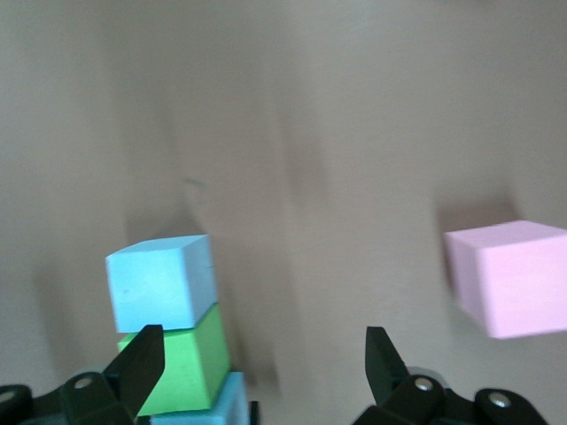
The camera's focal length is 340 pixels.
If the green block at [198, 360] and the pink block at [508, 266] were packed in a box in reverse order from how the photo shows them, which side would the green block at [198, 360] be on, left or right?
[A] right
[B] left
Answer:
[A] right
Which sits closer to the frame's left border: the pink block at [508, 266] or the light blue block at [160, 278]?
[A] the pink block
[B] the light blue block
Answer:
[B] the light blue block
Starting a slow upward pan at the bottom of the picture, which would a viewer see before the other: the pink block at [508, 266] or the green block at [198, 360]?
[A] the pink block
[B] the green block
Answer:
[B] the green block
